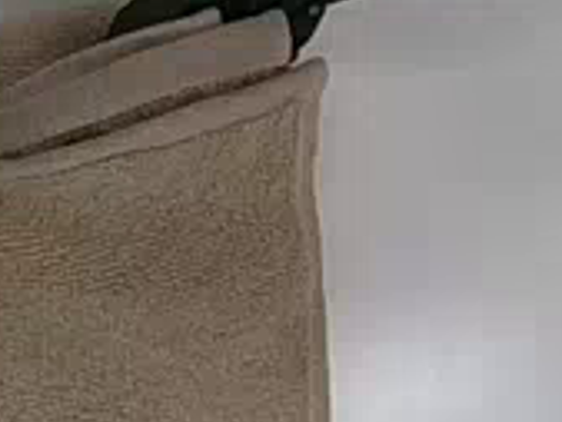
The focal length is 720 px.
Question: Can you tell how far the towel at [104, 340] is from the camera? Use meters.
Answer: The camera is 0.263 m from the towel at [104, 340].

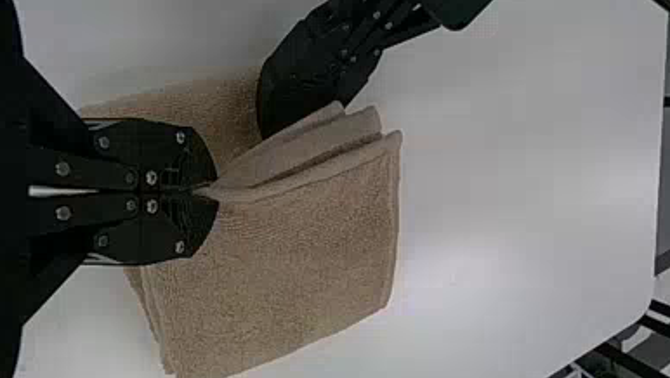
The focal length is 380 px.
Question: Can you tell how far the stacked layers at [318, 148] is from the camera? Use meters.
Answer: The camera is 0.246 m from the stacked layers at [318, 148].

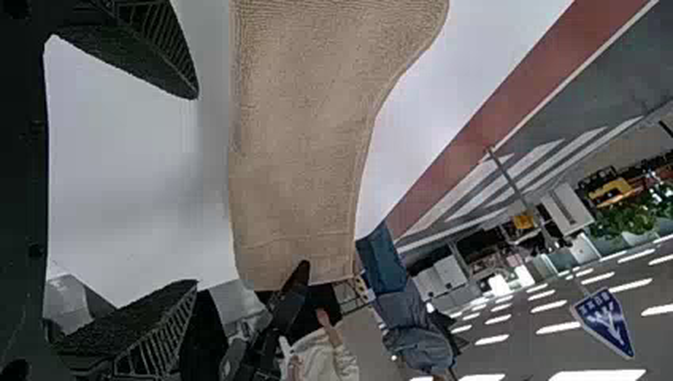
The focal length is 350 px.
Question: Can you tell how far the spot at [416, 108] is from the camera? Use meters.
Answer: The camera is 0.461 m from the spot at [416, 108].

